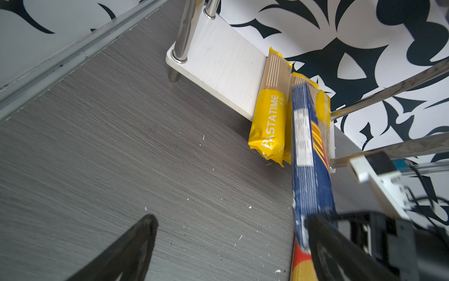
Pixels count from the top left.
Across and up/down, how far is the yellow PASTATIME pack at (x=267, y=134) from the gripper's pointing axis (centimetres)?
7.4 centimetres right / 4.3 centimetres down.
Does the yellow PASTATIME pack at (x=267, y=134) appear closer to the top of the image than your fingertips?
Yes.
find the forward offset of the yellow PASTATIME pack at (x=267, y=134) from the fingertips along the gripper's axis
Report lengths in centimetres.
About 20.3 centimetres.
